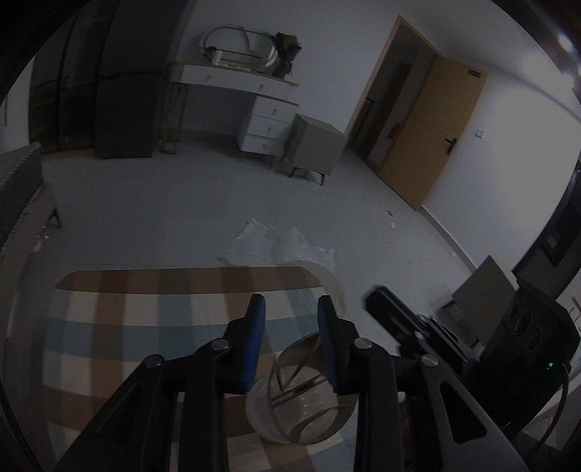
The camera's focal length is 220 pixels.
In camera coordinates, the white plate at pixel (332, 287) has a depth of 75.0 centimeters.
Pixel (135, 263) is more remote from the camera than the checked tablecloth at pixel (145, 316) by 43.1 centimeters.
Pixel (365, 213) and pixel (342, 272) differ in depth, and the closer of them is pixel (342, 272).
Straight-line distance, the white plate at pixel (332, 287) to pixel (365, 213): 118.8 centimeters.
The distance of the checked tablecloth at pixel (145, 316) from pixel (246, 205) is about 102.9 centimeters.
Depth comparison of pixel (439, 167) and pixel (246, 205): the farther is pixel (439, 167).
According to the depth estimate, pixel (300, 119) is 154.5 centimeters from the camera.
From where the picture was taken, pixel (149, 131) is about 118.3 centimeters away.
